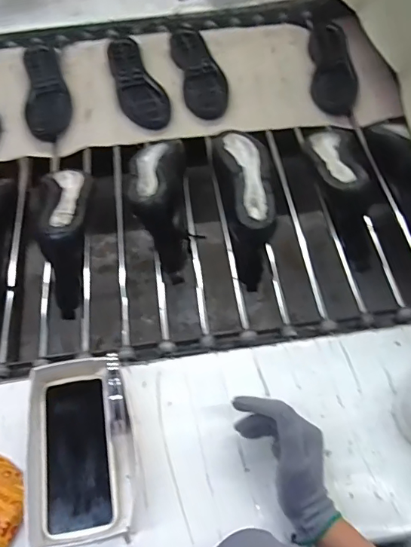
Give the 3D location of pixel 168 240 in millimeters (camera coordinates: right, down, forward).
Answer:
(-55, -48, 656)

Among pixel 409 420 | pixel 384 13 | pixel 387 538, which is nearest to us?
pixel 387 538

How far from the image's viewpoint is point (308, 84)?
93.5 centimetres

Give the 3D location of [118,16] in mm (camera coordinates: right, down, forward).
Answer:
(-201, -595, 1031)

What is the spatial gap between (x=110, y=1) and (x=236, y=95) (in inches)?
16.76

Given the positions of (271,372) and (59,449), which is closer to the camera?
(59,449)

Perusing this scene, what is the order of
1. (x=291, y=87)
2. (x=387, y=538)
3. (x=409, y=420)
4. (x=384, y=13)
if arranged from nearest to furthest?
(x=387, y=538)
(x=409, y=420)
(x=384, y=13)
(x=291, y=87)

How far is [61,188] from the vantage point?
26.61 inches

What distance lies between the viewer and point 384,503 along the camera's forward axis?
48.4cm

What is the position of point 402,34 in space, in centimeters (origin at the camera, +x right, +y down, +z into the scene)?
(34.4, -41.9, 80.2)

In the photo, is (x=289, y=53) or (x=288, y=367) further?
(x=289, y=53)

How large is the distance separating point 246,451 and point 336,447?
0.105 meters

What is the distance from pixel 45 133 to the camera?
0.851 meters

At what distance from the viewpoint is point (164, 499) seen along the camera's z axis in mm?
479

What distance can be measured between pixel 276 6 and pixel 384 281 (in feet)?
2.525

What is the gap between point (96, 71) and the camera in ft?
3.092

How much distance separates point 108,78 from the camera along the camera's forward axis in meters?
0.926

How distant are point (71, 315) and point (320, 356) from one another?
0.360 meters

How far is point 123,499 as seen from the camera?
474mm

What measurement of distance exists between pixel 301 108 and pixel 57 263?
1.910 ft

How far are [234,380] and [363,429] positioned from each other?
160 millimetres

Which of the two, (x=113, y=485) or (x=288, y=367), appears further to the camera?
(x=288, y=367)

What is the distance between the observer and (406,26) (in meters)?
0.789
